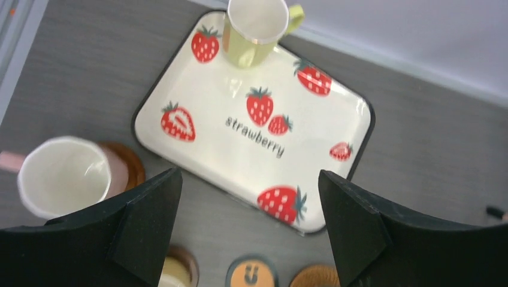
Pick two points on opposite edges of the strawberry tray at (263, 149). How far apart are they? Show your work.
True span ≈ 35.8 cm
Edge pixels: (165, 67), (350, 178)
Apparent span = √((350 − 165)² + (178 − 67)²) = 216 px
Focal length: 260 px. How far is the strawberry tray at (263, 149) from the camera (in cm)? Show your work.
Depth = focal length × true span ÷ apparent span = 260 × 35.8 ÷ 216 = 43.1 cm
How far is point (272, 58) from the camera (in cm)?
45.0
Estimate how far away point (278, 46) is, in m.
0.452
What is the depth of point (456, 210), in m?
0.503
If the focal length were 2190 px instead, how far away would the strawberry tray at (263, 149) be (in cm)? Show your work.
Depth = focal length × true span ÷ apparent span = 2190 × 35.8 ÷ 216 = 363.0 cm
